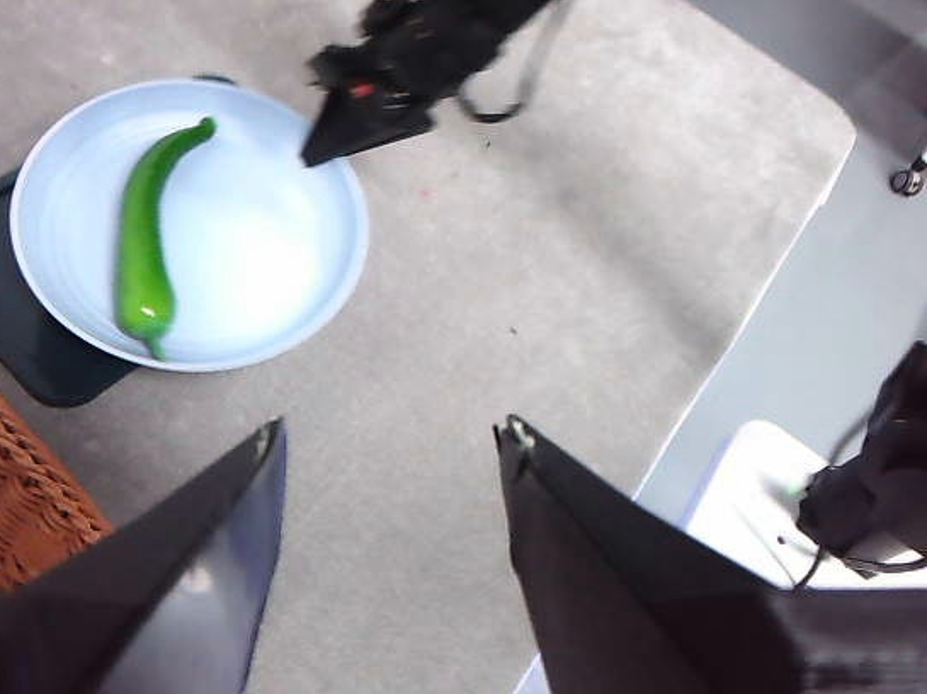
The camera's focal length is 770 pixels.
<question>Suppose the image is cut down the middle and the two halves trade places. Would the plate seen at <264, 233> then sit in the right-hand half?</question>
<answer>Yes</answer>
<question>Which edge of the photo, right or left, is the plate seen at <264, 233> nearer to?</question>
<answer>Left</answer>
